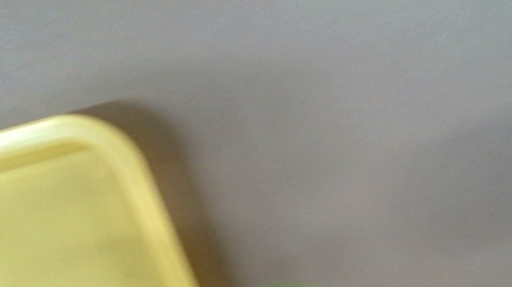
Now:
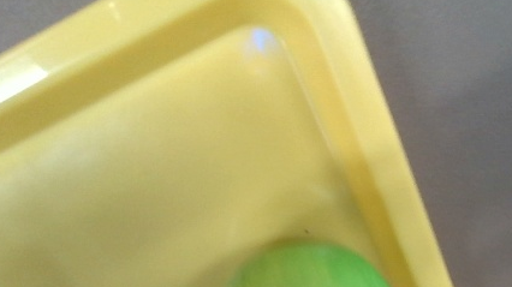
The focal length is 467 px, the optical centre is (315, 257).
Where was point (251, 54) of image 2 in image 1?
[98, 164]
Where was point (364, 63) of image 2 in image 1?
[152, 189]
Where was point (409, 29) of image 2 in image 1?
[202, 163]
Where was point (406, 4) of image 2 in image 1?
[200, 149]
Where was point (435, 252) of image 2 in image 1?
out of view
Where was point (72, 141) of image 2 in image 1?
out of view
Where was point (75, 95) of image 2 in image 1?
out of view
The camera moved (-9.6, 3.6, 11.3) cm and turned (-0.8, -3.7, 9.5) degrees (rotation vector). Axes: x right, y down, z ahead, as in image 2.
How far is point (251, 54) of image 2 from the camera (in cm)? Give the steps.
Same point in image 1: (98, 164)
Lens distortion: small
With the camera's turn undone = (98, 164) rotated by (0.8, 3.7, -9.5) degrees = (121, 194)
Parallax in y = 194 - 54 = 140 px
Pixels from centre = 194 - 257 = -63 px
Depth = (focal length * move down - pixels from centre * move ahead) / parallax = (467 * 3.6 - (-63) * 11.3) / 140 = (1681.2 - (-711.9)) / 140 = 2393.1 / 140 = 17.1 cm
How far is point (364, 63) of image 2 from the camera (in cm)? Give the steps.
Same point in image 1: (152, 189)
Lens distortion: small
With the camera's turn undone = (152, 189) rotated by (0.8, 3.7, -9.5) degrees = (175, 209)
Parallax in x = 175 - 364 = -189 px
Pixels from centre = 175 - 315 = -140 px
Depth = (focal length * move right - pixels from centre * move ahead) / parallax = (467 * (-9.6) - (-140) * 11.3) / (-189) = (-4483.2 - (-1582)) / (-189) = -2901.2 / (-189) = 15.4 cm
